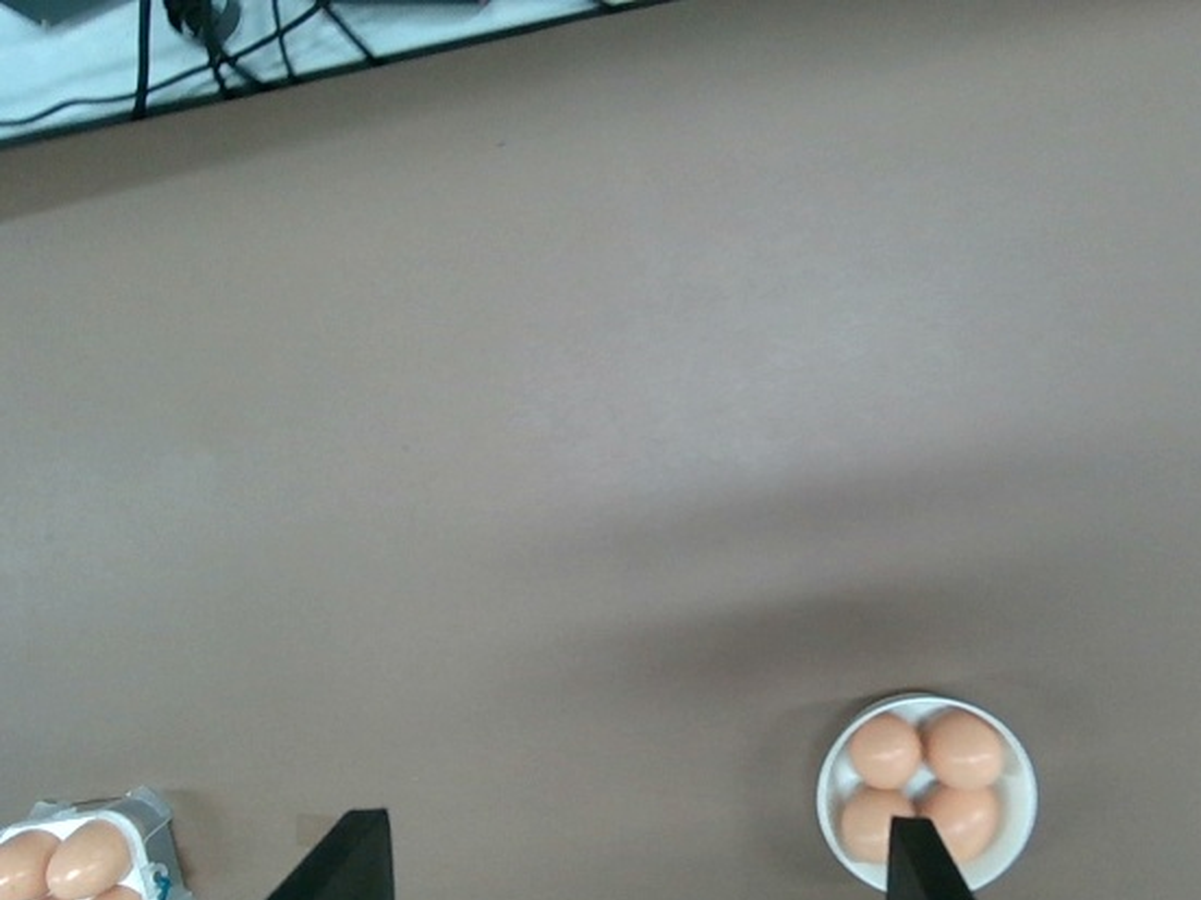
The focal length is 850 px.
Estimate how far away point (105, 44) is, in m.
0.508
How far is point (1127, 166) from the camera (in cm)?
46.9
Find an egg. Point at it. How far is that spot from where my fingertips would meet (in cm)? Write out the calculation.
Where the fingertips would meet: at (647, 833), depth ≈ 16.4 cm
Egg: at (90, 861), depth ≈ 51.3 cm
Ahead = object depth - fingertip depth = 51.3 - 16.4 = 34.9 cm
Right of the fingertips ≈ -36.5 cm
Down from the fingertips ≈ 14.6 cm
Total distance = sqrt(ahead^2 + right^2 + down^2) = sqrt(34.9^2 + (-36.5)^2 + 14.6^2) = 52.6 cm
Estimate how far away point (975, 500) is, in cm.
49.6
